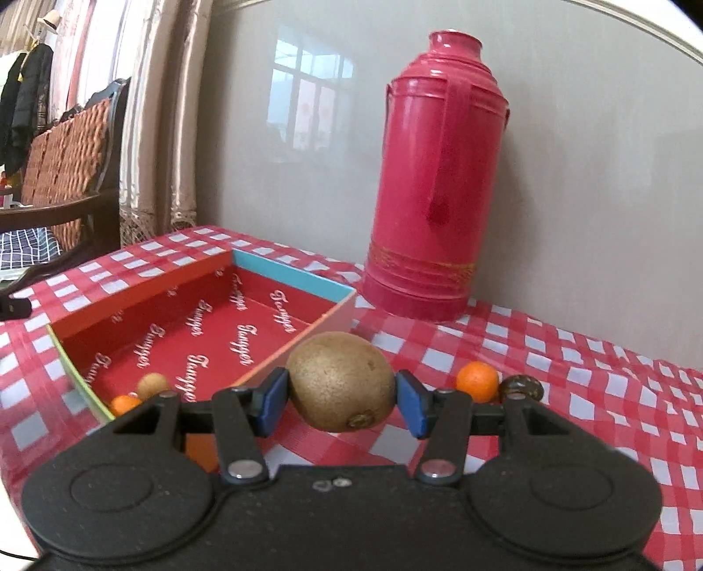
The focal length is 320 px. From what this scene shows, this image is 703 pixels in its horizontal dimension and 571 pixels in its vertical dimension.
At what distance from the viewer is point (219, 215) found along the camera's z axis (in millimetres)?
719

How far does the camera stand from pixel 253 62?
54.5cm

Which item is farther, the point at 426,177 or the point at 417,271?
the point at 417,271

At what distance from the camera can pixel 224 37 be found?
551 mm

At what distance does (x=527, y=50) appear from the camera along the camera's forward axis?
32.8cm

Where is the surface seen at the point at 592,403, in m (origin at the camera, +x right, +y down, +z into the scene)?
(0.268, 0.113, 0.261)

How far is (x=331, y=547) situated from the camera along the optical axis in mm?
38

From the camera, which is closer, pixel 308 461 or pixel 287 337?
pixel 308 461

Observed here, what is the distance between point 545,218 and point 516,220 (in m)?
0.048

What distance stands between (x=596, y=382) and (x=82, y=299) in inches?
25.57

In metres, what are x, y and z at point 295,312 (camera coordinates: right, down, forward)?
(-0.052, 0.016, 0.365)

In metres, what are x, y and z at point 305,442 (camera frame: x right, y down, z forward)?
(-0.027, 0.105, 0.219)

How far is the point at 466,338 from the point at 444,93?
0.905 feet

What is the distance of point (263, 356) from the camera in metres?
0.299

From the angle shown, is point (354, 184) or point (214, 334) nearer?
point (214, 334)

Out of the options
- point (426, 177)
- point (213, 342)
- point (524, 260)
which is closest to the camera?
point (213, 342)

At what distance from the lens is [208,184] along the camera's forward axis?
708mm

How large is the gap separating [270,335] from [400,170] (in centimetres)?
23.3

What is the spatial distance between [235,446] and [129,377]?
241 mm

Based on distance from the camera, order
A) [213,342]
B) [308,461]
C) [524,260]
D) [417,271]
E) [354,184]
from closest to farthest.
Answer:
[308,461] < [213,342] < [417,271] < [524,260] < [354,184]

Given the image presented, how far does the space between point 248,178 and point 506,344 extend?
582mm

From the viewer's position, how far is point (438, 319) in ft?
1.306

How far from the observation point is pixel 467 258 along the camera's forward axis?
37.7 centimetres
